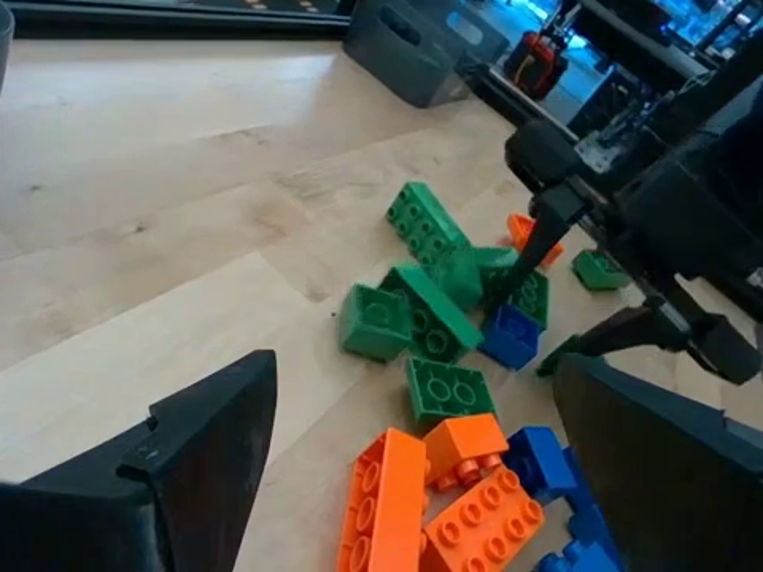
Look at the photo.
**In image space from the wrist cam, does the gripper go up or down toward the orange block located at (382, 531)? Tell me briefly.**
Needs to go down.

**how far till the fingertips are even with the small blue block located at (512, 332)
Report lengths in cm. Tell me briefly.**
20.9 cm from the fingertips.

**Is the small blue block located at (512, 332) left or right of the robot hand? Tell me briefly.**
Right, that's it.

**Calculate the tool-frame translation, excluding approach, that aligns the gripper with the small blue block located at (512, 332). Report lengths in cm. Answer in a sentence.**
Move the gripper 8.4 cm right and 8.4 cm down.

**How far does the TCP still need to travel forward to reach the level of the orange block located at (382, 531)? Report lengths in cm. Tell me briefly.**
4.8 cm from the fingertips.

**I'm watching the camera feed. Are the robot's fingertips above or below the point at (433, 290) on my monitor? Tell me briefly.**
The robot's fingertips appear below the point at (433, 290) in the picture.

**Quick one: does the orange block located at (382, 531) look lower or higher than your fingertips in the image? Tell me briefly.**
The orange block located at (382, 531) is lower in the image.

